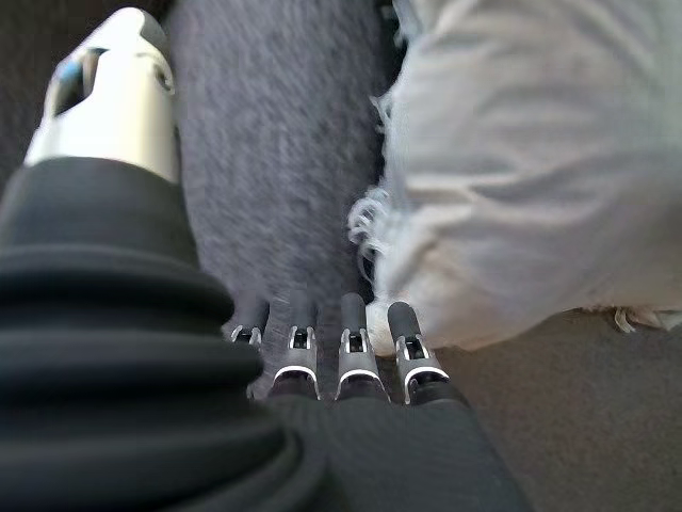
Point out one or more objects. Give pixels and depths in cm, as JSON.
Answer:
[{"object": "cushion", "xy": [534, 180], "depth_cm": 16.4}]

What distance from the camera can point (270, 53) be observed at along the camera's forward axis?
0.686 ft

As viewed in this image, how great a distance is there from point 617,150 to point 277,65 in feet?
0.648

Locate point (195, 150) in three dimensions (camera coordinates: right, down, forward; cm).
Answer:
(-9.7, -9.0, 26.1)

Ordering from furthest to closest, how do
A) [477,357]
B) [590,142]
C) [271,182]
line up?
[477,357] → [271,182] → [590,142]

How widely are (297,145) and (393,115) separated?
2.52 inches

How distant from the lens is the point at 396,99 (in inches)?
7.55

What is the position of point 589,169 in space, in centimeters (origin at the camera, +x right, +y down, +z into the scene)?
(14.1, -4.6, 15.9)

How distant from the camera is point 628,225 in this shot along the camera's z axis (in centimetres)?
17.8

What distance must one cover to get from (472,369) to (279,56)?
0.525 m

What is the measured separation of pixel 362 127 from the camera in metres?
0.213

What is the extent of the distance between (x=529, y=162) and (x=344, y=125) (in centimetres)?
11.0

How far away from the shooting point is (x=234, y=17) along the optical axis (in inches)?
8.74

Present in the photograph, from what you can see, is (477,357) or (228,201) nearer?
(228,201)

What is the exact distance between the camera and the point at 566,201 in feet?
0.546

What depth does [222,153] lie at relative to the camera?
242 millimetres

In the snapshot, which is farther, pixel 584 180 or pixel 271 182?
pixel 271 182

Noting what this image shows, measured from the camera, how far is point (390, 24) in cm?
20.7
